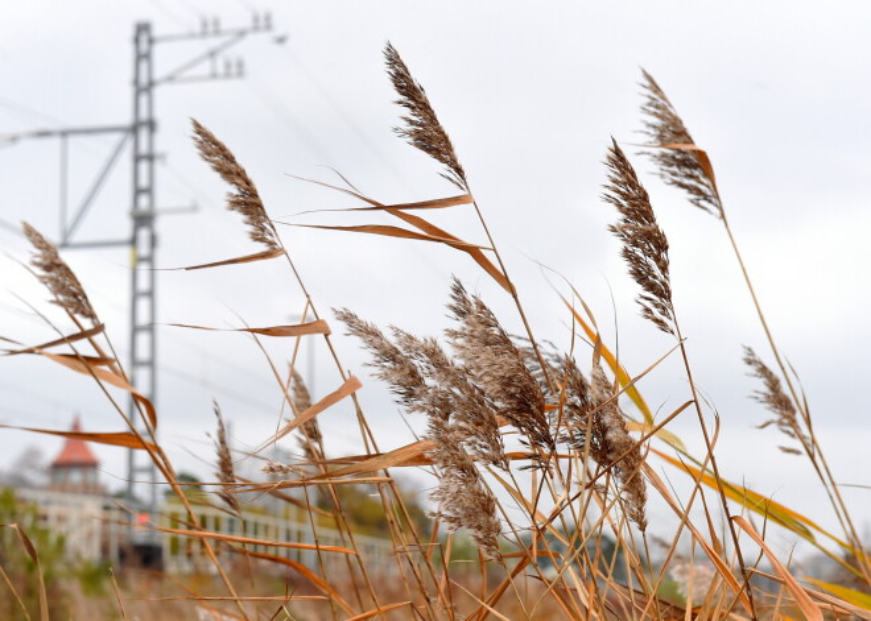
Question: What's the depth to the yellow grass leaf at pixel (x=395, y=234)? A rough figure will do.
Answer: roughly 1.8 m

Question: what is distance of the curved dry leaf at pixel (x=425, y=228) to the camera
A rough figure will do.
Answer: roughly 1.8 m

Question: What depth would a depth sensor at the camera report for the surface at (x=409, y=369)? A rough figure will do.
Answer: roughly 1.7 m

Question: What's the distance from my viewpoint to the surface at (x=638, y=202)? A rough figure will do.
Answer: roughly 1.7 m

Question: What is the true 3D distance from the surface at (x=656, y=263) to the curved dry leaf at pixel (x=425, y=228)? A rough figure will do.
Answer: roughly 0.3 m

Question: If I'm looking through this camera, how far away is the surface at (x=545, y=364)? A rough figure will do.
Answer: roughly 1.8 m

